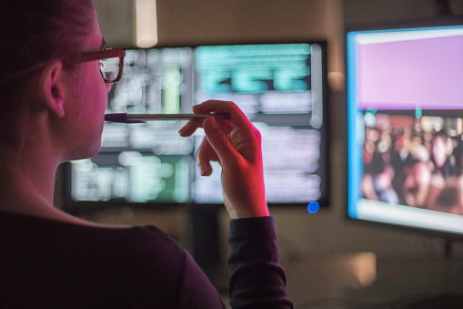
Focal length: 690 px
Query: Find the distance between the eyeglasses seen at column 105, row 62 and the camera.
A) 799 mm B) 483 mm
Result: A) 799 mm
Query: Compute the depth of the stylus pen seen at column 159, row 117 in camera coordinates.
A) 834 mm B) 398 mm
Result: A) 834 mm
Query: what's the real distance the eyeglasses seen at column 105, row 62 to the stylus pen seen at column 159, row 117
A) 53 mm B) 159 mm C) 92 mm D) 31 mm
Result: C) 92 mm
